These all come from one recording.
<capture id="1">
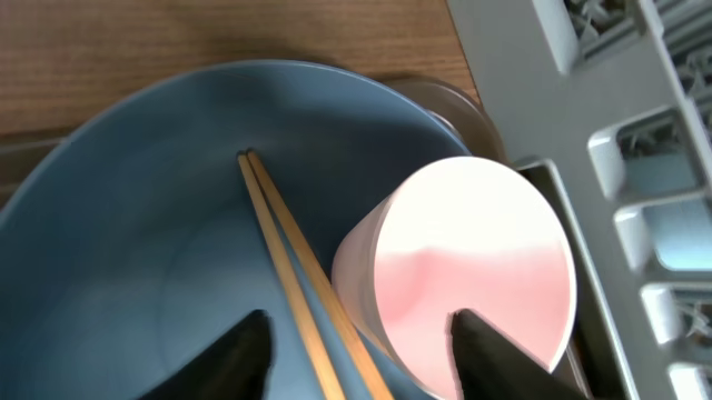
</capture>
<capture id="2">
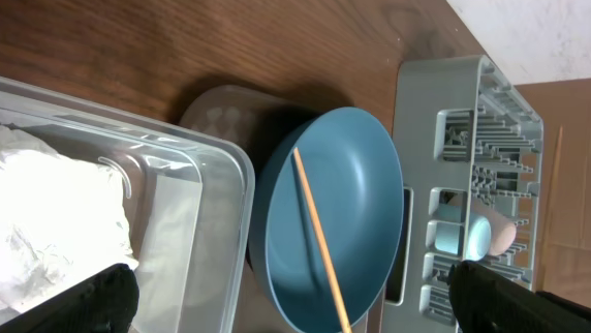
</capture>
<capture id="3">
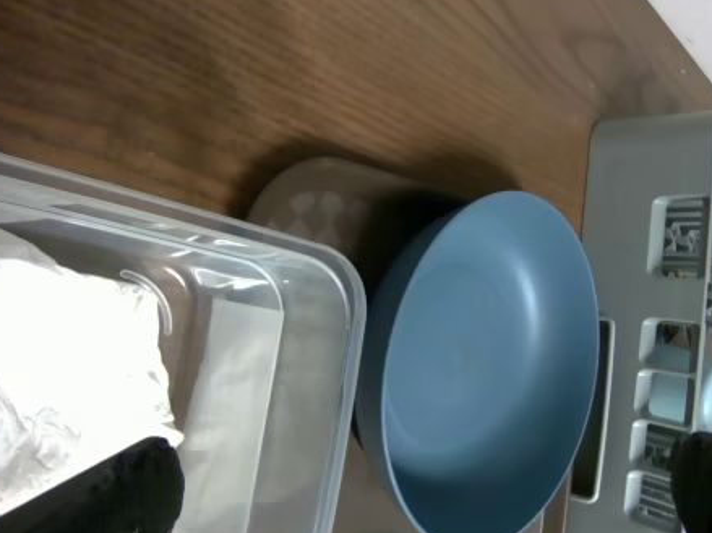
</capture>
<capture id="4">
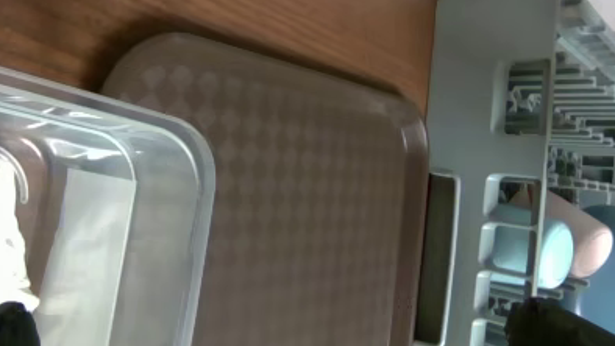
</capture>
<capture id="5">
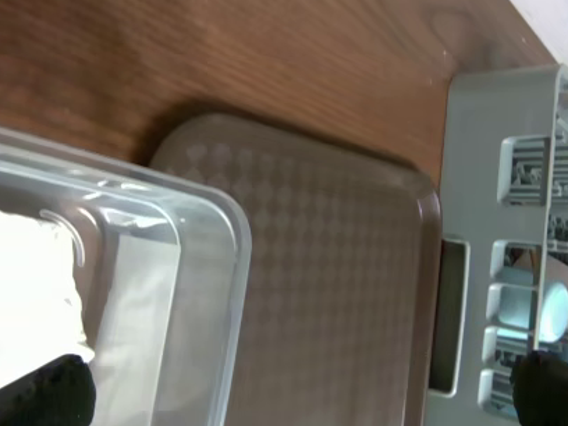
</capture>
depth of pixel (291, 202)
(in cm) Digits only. 30.8
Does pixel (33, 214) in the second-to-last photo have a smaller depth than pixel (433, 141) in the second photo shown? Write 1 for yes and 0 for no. 1
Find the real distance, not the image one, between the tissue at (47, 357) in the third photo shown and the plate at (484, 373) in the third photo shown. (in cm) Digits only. 25.5
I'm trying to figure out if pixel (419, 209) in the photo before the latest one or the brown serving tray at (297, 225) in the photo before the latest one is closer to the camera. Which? brown serving tray at (297, 225) in the photo before the latest one
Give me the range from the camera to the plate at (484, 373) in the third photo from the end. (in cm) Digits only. 34.9
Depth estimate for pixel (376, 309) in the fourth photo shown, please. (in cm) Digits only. 42.1
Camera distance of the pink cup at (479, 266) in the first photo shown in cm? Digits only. 12.8
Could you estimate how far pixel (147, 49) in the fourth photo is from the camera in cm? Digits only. 23.5
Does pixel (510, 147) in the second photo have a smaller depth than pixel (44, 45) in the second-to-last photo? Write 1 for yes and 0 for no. 0
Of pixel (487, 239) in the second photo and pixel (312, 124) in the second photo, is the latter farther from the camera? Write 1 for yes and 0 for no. 0
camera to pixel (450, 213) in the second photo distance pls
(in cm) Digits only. 40.1
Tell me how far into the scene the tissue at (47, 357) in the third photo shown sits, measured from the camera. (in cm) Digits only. 17.5
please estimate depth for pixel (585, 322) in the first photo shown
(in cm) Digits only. 20.8
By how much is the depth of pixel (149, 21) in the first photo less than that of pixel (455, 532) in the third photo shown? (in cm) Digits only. 9.5
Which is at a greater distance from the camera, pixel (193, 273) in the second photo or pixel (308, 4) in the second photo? pixel (308, 4) in the second photo
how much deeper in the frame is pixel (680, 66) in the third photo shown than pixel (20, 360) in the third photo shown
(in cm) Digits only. 39.8
